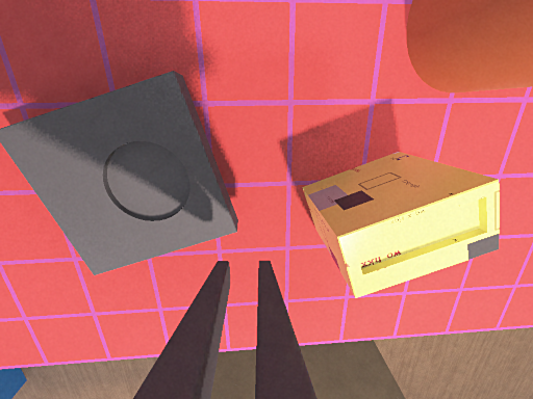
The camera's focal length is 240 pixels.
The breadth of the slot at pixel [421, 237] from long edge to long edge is 0.017 m.
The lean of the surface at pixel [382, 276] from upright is 90°.
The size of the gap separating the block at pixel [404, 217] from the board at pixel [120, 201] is 0.047 m.
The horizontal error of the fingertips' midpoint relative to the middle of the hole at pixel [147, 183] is 0.061 m.
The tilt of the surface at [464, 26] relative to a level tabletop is 90°.
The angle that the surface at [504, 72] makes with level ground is 90°.
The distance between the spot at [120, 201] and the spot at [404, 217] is 0.143 m.
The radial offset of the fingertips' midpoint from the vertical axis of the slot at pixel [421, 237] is 0.075 m.
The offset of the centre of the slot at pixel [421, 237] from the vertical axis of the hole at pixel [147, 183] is 0.125 m.
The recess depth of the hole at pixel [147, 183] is 0.004 m.
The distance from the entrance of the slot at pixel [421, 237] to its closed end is 0.004 m.
